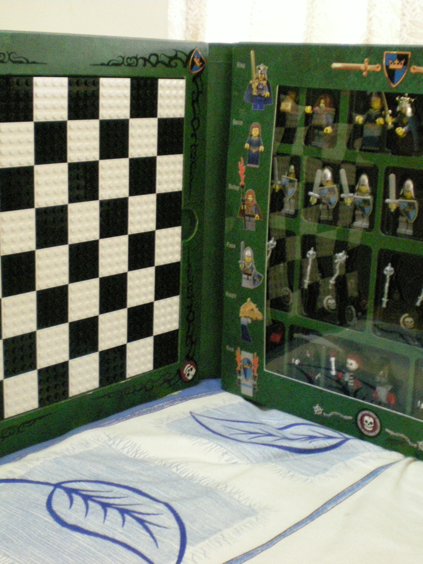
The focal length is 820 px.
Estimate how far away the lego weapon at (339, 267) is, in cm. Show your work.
Edges: (341, 251), (333, 284)
Actual size: about 2.9 cm
Size in the image = sqrt((341 - 333)^2 + (284 - 251)^2) = 34 px
Distance from the camera = focal length * actual size / size in the image = 820 * 2.9 / 34 = 69.9 cm
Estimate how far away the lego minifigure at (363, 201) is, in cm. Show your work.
Edges: (364, 173), (362, 228)
Actual size: about 4.4 cm
Size in the image = sqrt((364 - 362)^2 + (228 - 173)^2) = 55 px
Distance from the camera = focal length * actual size / size in the image = 820 * 4.4 / 55 = 65.6 cm
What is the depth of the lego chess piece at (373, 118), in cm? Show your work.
Edges: (374, 92), (374, 151)
Actual size: about 4.6 cm
Size in the image = 151 - 92 = 59 px
Distance from the camera = focal length * actual size / size in the image = 820 * 4.6 / 59 = 63.9 cm
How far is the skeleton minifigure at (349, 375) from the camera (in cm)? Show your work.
Edges: (349, 354), (351, 396)
Actual size: about 3.5 cm
Size in the image = sqrt((351 - 349)^2 + (396 - 354)^2) = 42 px
Distance from the camera = focal length * actual size / size in the image = 820 * 3.5 / 42 = 68.3 cm
